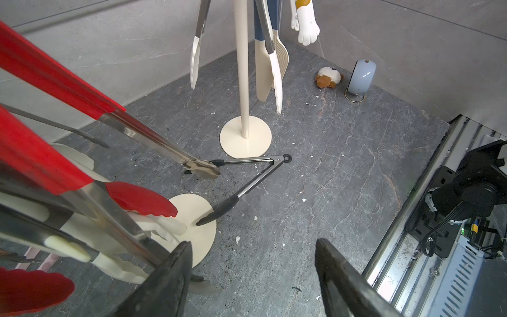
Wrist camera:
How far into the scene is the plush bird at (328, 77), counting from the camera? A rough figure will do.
22 inches.
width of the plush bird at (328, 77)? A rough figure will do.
3 inches.
